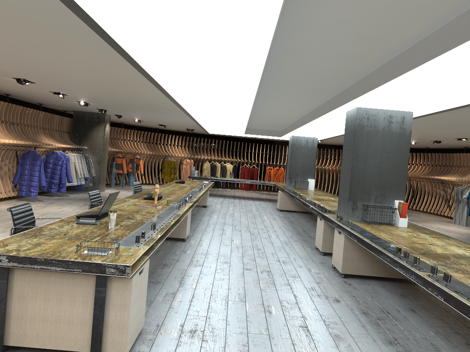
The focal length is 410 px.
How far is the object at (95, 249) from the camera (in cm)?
310.1
